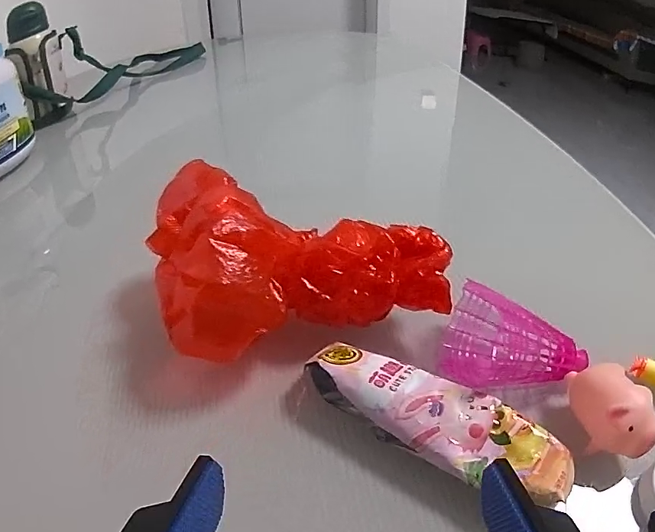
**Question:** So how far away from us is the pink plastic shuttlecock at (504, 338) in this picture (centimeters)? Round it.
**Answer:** 19 cm, roughly.

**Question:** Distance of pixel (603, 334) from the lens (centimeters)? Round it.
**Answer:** Somewhere near 23 cm.

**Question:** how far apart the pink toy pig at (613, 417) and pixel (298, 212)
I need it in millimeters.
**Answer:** approx 244 mm

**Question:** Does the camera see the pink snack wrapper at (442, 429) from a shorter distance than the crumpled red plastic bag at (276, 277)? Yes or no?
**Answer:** yes

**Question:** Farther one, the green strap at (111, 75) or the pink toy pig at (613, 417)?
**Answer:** The green strap, it's more distant.

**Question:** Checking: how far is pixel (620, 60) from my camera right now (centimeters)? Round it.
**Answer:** Close to 347 cm.

